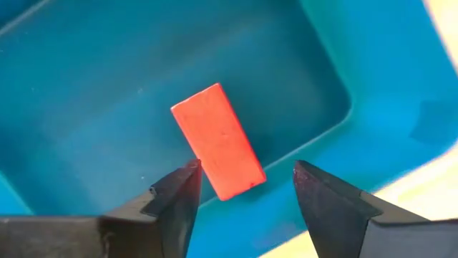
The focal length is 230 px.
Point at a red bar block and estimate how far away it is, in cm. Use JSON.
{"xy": [217, 142], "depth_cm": 12.6}
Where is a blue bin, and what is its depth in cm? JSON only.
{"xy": [85, 107], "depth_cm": 15.4}
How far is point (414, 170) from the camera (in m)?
0.09
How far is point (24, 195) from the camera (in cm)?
16.3
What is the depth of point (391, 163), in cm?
10.4
